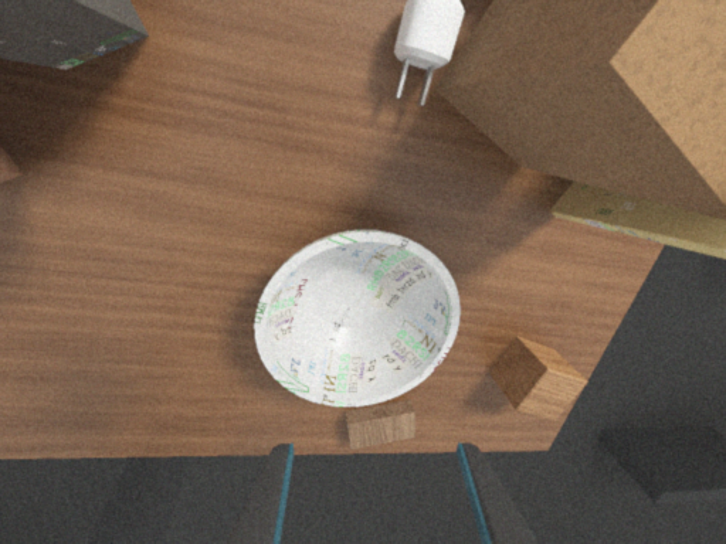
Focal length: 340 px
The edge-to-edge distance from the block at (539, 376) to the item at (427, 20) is 18.6 centimetres.
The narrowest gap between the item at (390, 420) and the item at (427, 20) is 21.4 centimetres.
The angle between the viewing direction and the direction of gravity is 27 degrees.
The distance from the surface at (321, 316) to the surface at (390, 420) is 10.6 centimetres.
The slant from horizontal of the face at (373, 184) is 0 degrees.
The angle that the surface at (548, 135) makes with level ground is 90 degrees.
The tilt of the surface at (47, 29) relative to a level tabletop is 90 degrees.
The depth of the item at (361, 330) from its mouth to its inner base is 3.8 centimetres.
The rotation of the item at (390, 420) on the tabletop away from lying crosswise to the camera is 4 degrees.
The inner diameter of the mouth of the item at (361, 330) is 10.2 centimetres.
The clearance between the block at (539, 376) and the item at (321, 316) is 8.2 centimetres.
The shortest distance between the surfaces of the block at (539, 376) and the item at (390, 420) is 6.8 centimetres.
